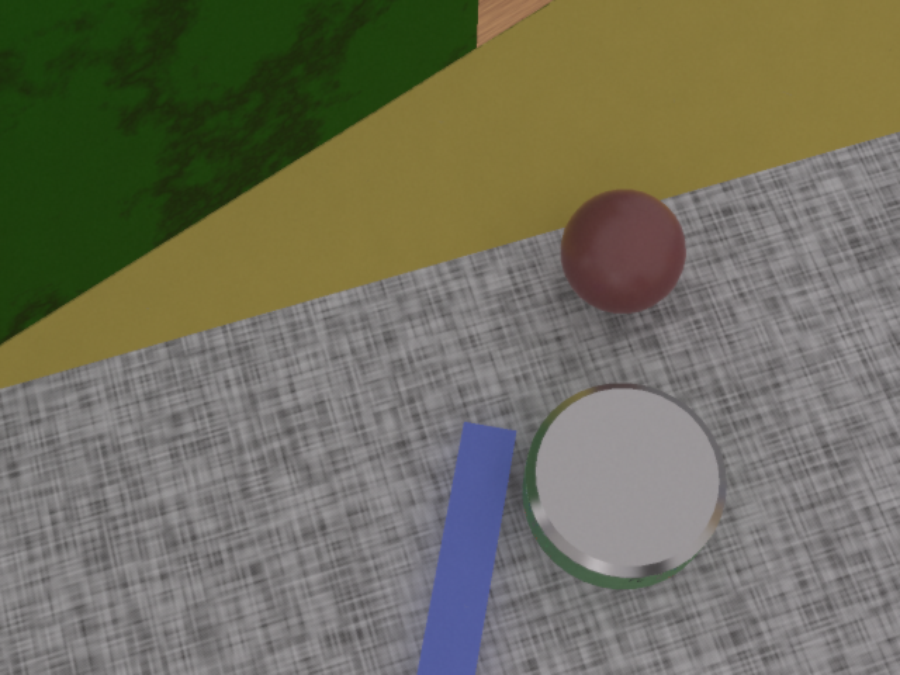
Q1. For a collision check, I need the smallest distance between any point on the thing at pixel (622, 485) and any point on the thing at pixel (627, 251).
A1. 3.6 cm

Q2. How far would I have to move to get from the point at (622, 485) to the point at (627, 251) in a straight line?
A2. 10.1 cm

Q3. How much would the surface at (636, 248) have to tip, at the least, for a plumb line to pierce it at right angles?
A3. 23°

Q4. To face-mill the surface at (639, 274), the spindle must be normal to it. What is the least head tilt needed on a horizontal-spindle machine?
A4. 42°

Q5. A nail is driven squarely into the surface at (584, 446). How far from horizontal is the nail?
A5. 90°

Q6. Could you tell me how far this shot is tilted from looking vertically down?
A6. 21°

